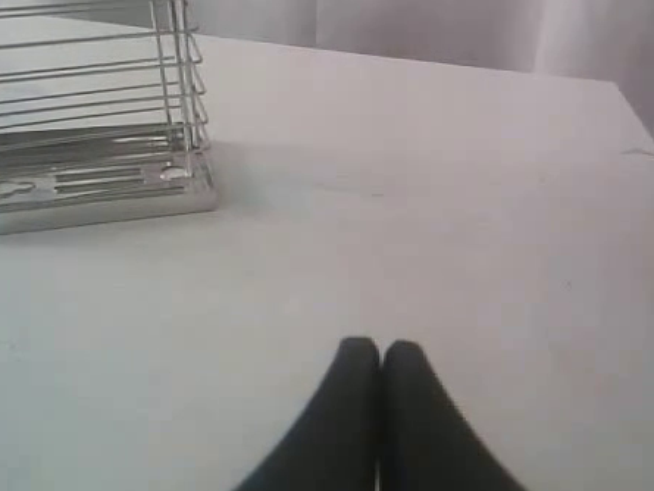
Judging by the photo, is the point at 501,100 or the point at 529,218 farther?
the point at 501,100

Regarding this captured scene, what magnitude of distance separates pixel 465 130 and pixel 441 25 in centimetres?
21.6

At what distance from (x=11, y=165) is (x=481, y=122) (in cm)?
34.7

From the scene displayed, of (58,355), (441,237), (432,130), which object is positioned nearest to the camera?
(58,355)

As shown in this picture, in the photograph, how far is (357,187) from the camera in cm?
49.4

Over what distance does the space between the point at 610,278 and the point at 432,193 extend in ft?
0.431

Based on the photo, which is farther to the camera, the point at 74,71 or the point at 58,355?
the point at 74,71

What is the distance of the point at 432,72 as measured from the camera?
67.6cm

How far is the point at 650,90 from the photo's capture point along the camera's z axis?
2.416 feet

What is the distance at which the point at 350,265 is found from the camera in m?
0.420

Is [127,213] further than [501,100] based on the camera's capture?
No

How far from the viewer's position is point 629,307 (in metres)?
0.392

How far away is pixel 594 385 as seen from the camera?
0.345m

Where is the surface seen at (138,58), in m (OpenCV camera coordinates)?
(-0.171, -0.172, 0.670)

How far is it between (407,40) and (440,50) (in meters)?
0.036

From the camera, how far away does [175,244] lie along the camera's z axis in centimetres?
43.3

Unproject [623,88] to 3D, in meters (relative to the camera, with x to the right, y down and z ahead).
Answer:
(0.312, -0.165, 0.737)

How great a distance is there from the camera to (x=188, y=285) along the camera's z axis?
1.321 feet

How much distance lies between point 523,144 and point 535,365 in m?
0.247

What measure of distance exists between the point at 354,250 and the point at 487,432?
0.147m

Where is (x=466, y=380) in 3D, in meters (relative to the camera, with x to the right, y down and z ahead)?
(0.067, 0.064, 0.347)

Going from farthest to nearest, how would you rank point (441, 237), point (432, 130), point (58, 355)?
point (432, 130) → point (441, 237) → point (58, 355)

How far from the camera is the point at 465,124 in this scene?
22.88 inches
